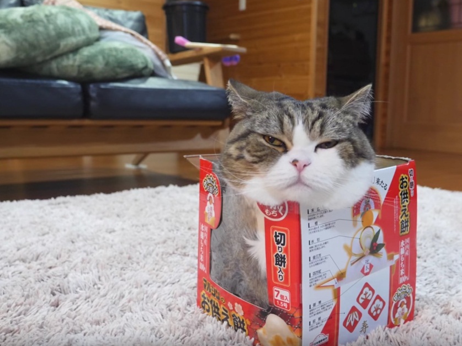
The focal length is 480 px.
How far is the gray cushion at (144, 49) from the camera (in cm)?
237.1
